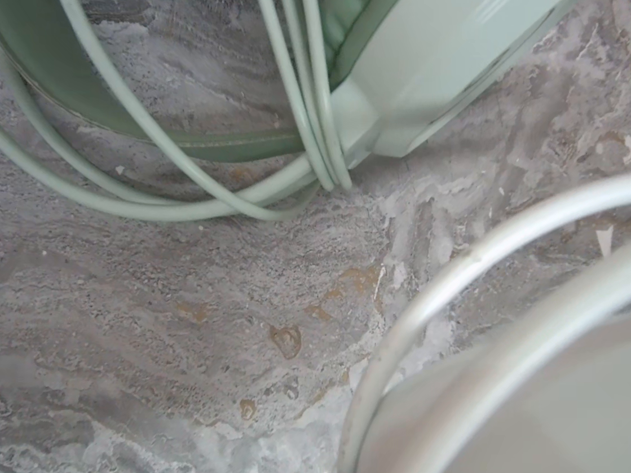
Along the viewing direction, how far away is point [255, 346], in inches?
~6.8 inches
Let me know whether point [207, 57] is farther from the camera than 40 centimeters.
no
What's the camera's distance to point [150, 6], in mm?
~191 millimeters
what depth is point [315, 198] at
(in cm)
~18.2 centimeters
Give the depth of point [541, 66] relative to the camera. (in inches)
~7.7 inches
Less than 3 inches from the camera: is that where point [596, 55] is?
no
